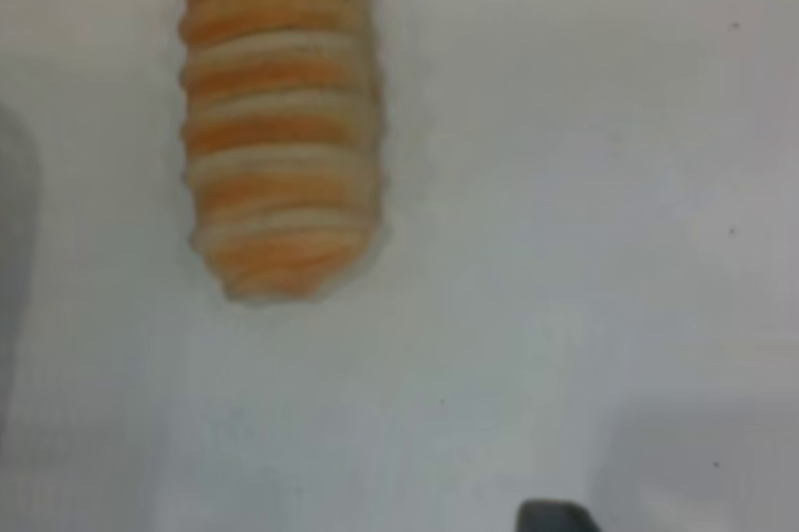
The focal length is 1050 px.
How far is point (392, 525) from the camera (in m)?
0.331
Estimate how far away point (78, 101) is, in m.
0.378
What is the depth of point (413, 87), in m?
0.352
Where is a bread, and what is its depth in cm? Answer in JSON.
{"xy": [280, 75], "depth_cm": 32.1}
